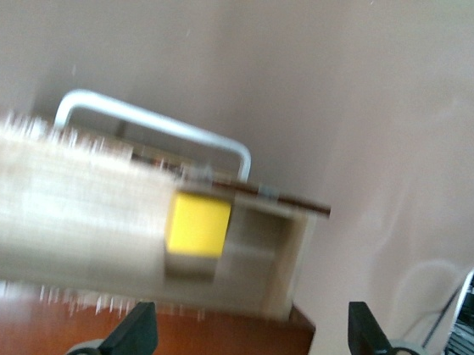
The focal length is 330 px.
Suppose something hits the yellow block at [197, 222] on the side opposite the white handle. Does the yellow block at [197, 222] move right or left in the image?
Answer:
Left
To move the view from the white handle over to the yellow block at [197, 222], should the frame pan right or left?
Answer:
Right
